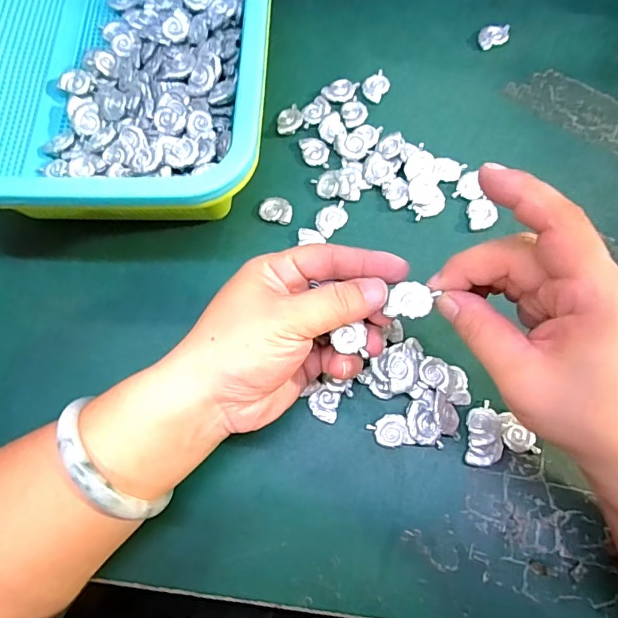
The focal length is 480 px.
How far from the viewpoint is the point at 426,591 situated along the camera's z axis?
252 mm

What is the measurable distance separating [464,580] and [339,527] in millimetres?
70

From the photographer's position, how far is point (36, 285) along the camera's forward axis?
0.317 meters

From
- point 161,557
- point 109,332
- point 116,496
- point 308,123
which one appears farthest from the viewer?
point 308,123

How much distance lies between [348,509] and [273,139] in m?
0.254

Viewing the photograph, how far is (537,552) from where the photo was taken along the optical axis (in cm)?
25.5

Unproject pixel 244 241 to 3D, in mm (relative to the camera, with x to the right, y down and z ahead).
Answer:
(-43, -46, 322)

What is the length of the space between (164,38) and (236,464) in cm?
31.0

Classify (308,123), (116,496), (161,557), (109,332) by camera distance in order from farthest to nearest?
(308,123) > (109,332) > (161,557) > (116,496)

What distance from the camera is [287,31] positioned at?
1.231ft

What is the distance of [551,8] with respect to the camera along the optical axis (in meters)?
0.377

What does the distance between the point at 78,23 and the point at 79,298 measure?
23.4 cm

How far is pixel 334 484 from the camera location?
26.9cm

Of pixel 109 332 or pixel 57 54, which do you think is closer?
pixel 109 332

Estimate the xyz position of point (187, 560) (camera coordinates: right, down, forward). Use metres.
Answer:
(-0.066, 0.136, 0.258)

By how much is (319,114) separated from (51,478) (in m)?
0.285

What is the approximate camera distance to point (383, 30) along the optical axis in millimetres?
377

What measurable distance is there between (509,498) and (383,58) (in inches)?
12.64

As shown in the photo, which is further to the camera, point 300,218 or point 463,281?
point 300,218

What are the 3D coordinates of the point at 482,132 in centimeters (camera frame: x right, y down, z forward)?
(12.5, -12.7, 34.4)

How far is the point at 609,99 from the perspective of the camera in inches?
13.61

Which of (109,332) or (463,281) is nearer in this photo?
(463,281)

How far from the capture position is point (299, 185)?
33.3 cm
